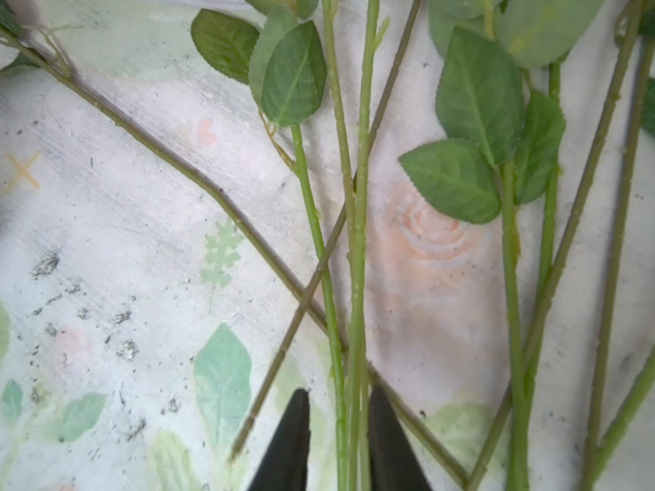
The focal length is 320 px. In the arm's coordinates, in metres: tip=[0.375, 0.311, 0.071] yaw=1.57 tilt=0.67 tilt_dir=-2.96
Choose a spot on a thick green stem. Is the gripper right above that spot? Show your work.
Thick green stem: pixel (362, 218)
Where the gripper would land: (354, 360)
Offset right in the image ≈ 0.004 m
Offset up in the image ≈ 0.062 m
Image right, in the arm's axes = (cos(yaw), sin(yaw)) = (cos(1.57), sin(1.57)) = (0.001, 1.000)
Image up, in the arm's axes = (-sin(yaw), cos(yaw)) = (-1.000, 0.001)
Move = offset right · image right + offset up · image up = 0.004 · (0.001, 1.000) + 0.062 · (-1.000, 0.001) = (-0.062, 0.004) m
Target = tip + move = (0.375, 0.311) + (-0.062, 0.004) = (0.313, 0.315) m
Distance to move = √((-0.062)² + 0.004²) = 0.062 m
Lined up (within 0.02 m)? 0.062 ≥ 0.02, so no
